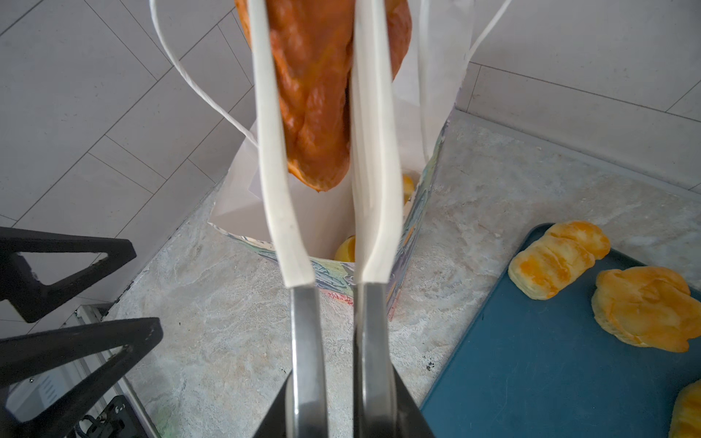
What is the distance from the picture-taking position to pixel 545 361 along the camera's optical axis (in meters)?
0.30

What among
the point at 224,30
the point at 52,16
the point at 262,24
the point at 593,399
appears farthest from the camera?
the point at 224,30

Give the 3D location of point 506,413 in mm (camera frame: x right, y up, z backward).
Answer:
(203, -197, -293)

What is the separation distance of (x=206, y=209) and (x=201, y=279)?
0.471ft

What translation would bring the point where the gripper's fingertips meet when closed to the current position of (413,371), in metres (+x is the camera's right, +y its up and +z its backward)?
(0.104, -0.121, -0.241)

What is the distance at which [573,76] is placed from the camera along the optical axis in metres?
0.34

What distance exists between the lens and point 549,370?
29.8 cm

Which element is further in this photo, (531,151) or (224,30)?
(224,30)

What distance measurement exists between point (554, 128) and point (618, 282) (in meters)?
0.25

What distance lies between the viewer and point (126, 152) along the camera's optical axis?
0.45 metres

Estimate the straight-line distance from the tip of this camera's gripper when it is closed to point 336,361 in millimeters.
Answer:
295

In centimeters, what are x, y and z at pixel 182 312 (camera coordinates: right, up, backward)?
(-28.2, -12.9, -44.9)

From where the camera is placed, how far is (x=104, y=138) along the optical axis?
415 millimetres

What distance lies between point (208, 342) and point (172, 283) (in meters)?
0.14

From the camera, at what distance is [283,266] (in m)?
0.06

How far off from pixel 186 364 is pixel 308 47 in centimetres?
49.1

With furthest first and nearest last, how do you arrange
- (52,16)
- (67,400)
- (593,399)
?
(52,16)
(593,399)
(67,400)

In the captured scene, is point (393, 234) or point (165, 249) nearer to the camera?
point (393, 234)

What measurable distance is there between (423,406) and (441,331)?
9.1 centimetres

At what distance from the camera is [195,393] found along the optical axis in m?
0.39

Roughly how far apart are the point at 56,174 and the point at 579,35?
0.77 meters

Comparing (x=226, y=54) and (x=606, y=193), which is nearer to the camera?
(x=606, y=193)

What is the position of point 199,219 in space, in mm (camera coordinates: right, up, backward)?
(-290, 34, -517)

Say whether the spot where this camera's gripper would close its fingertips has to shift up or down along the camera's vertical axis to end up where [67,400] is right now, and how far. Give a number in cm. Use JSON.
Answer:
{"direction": "down", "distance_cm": 2.5}

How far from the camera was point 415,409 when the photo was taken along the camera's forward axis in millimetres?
67

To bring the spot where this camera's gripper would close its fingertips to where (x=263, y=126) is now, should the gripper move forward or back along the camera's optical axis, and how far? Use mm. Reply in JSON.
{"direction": "back", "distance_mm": 31}

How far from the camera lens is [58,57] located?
34.0cm
